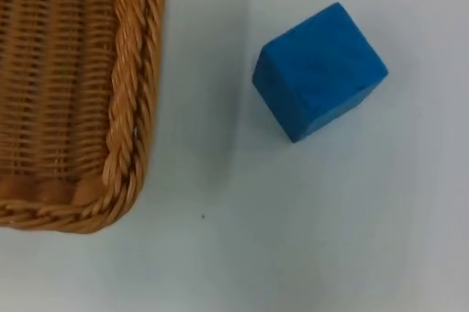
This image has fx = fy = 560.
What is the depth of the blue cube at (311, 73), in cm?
31.5
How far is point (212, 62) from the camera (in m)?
0.355
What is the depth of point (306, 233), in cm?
34.0
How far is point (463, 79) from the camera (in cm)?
35.2
